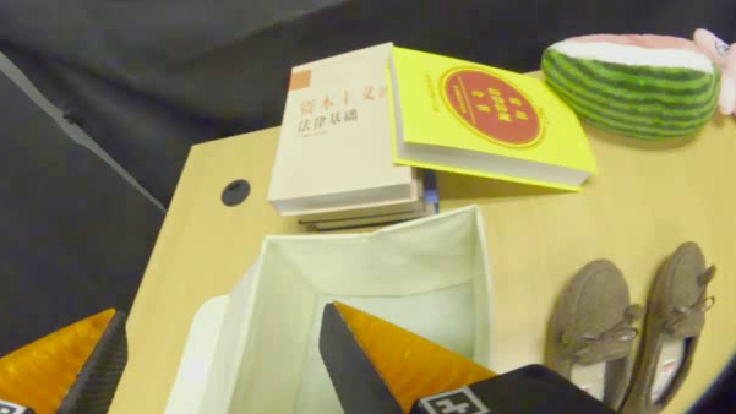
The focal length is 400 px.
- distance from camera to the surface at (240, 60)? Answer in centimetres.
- approx. 62.6 cm
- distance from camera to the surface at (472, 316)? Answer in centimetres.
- approx. 41.1 cm
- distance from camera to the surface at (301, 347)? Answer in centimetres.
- approx. 39.3 cm
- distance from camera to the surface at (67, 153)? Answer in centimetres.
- approx. 72.1 cm
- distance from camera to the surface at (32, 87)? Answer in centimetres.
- approx. 63.3 cm
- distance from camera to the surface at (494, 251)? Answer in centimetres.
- approx. 45.4 cm
